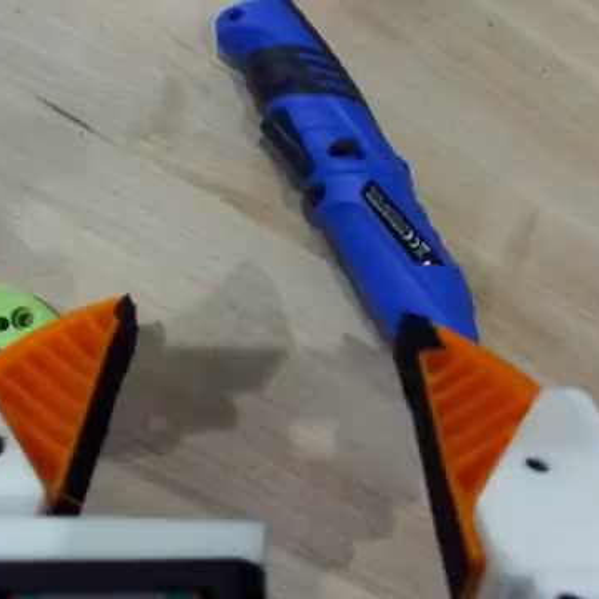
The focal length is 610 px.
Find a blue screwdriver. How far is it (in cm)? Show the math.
Position in the image: (343, 175)
Edge pixels: (304, 199), (393, 150)
Size in pixels = √((393 - 304)² + (199 - 150)²) = 102 px
True size ≈ 4.8 cm
Depth = focal length × true size / size in pixels = 610 × 4.8 / 102 = 28.7 cm
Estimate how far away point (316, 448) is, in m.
0.30
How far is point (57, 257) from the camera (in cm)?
28.9
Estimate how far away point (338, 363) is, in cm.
31.0
